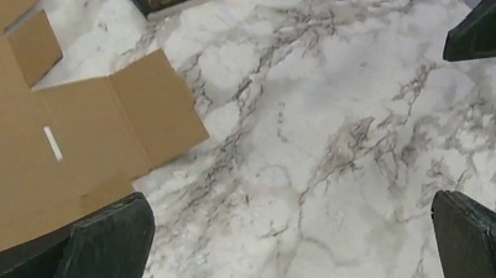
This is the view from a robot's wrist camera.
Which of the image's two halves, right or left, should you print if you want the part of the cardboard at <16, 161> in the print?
left

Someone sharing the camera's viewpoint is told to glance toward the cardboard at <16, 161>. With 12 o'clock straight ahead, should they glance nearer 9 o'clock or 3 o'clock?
9 o'clock

